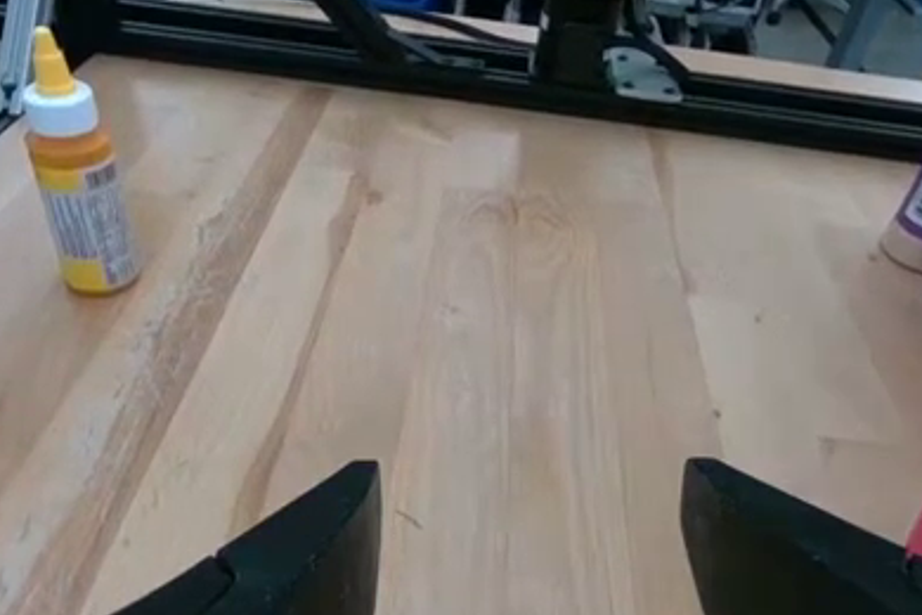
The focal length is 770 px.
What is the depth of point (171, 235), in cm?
41.1
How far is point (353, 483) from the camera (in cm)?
9.6
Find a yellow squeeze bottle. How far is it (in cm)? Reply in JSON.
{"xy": [81, 171], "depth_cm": 32.5}
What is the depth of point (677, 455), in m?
0.33
